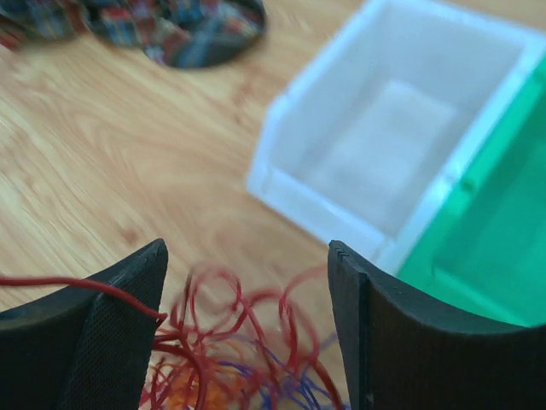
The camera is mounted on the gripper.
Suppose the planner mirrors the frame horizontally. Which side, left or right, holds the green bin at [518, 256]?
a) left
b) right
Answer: a
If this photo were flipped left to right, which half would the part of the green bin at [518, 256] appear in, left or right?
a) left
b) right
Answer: a
